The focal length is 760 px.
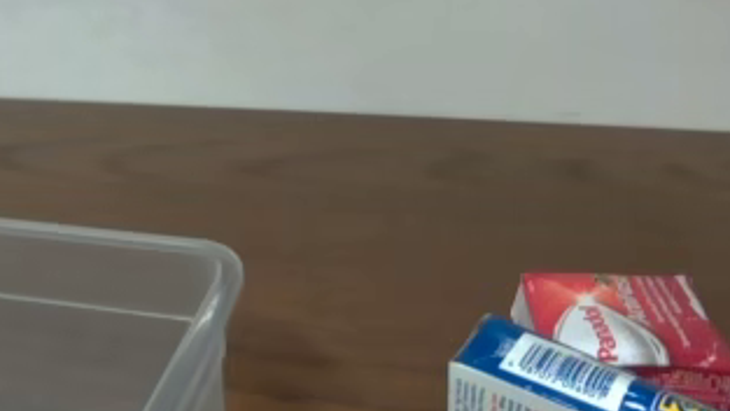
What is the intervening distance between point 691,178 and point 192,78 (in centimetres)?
38.3

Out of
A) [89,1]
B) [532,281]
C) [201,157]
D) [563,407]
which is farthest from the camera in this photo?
[89,1]

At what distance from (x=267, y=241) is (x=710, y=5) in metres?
0.358

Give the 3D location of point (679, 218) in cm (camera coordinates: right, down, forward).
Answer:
(19.8, 0.8, 48.0)

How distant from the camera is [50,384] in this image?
0.297 metres

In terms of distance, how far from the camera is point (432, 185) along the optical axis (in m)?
0.510

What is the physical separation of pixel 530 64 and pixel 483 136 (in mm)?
64

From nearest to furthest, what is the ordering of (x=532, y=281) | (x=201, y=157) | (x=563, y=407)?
1. (x=563, y=407)
2. (x=532, y=281)
3. (x=201, y=157)

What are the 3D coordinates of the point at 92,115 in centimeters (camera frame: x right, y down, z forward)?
(-21.8, -7.2, 59.9)

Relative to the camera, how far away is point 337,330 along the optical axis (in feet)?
1.246

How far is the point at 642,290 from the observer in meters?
0.354

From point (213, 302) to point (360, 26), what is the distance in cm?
37.1

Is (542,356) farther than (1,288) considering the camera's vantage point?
No

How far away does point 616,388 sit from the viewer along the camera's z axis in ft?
0.659

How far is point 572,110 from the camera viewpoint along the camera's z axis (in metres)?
0.586

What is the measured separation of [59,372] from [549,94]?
41.6 cm

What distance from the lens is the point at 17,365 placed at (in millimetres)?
295

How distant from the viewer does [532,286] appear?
363 mm

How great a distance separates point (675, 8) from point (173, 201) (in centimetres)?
37.6

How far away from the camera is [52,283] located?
0.886 ft

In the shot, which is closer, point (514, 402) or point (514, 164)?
point (514, 402)

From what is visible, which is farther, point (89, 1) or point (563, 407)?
point (89, 1)

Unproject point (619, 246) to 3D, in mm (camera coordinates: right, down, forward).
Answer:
(151, 24, 452)
